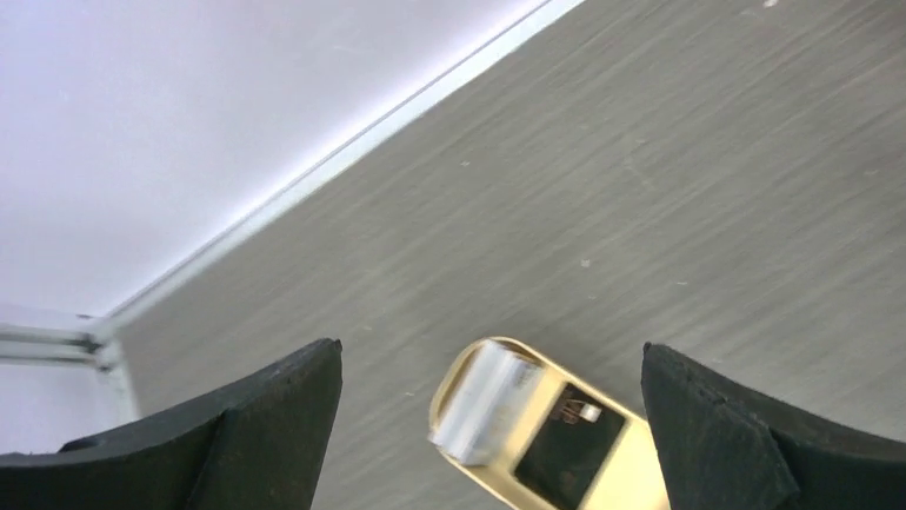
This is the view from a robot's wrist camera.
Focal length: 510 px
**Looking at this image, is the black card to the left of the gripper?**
No.

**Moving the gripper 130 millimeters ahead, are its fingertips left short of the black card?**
No.

